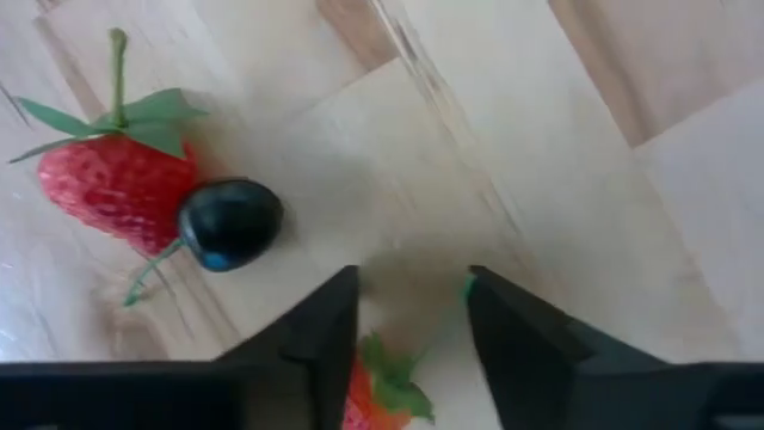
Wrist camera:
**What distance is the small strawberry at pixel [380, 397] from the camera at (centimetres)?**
10.7

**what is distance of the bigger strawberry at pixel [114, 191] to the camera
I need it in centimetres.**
8.8

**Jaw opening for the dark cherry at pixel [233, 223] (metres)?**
0.023

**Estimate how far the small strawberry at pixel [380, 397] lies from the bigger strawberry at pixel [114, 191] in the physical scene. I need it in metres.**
0.085

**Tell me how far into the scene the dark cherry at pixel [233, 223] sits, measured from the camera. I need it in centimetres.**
9.1

